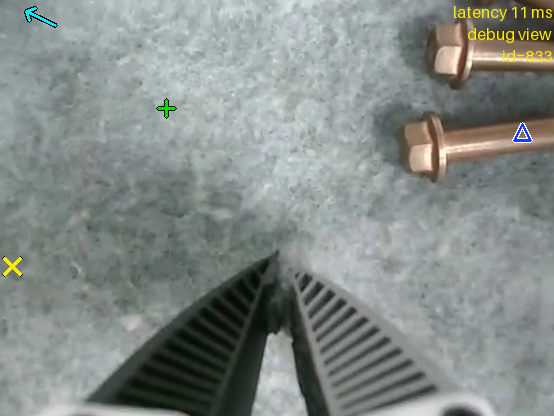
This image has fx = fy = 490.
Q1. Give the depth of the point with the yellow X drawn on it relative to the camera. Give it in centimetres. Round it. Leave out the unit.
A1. 16

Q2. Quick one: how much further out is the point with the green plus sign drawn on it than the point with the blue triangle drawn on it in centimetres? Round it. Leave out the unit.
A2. 2

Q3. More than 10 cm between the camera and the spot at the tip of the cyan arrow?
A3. Yes

